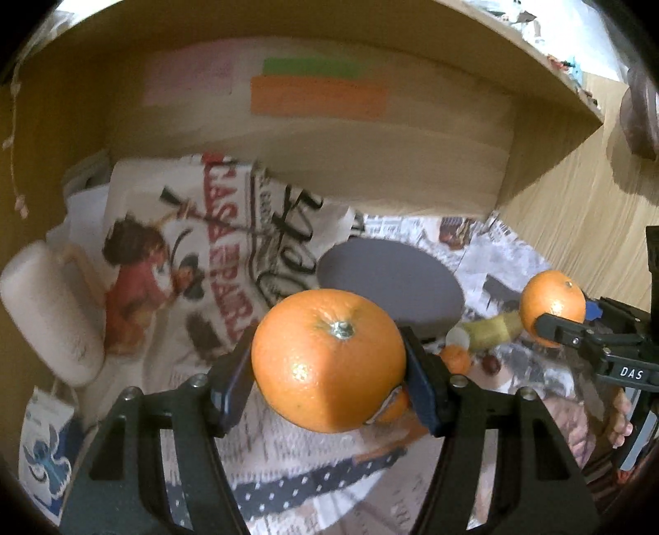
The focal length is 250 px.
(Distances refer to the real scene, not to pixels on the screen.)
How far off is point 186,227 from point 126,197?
8.5cm

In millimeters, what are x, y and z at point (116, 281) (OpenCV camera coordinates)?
(-253, 19, 221)

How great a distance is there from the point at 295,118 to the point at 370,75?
0.436 feet

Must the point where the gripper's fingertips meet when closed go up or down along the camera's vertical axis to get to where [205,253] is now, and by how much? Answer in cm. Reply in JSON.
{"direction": "up", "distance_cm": 4.9}

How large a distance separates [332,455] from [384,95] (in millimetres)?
446

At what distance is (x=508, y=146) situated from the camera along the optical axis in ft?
1.282

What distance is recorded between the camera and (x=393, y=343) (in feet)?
0.295

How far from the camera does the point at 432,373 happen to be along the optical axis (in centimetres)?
7.7

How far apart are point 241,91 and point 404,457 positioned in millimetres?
454

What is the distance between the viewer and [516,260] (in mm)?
424

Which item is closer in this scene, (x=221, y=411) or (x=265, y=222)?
(x=221, y=411)

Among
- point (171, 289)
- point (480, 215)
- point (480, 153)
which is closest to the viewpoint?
point (171, 289)

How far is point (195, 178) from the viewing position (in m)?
0.229

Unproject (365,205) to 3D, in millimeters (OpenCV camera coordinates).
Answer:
(62, -104, 430)

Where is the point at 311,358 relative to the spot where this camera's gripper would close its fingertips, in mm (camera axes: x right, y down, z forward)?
(-5, -4, -51)

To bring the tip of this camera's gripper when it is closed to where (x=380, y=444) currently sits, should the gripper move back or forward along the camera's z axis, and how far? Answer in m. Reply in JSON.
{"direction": "forward", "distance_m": 0.034}

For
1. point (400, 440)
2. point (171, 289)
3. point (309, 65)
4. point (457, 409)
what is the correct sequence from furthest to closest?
point (309, 65) > point (171, 289) > point (400, 440) > point (457, 409)

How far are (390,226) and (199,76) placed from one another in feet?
1.334

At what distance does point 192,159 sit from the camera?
0.986 ft

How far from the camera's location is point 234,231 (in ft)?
0.916

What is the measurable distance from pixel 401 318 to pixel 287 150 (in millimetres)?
283

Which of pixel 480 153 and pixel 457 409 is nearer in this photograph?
pixel 457 409

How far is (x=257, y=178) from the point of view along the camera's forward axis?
0.261m

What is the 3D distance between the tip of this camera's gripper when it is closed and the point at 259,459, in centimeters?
12.1

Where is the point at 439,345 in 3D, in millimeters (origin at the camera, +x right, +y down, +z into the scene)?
(125, 91, 258)

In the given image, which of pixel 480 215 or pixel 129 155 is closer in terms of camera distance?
pixel 129 155

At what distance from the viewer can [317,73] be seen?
0.930 feet
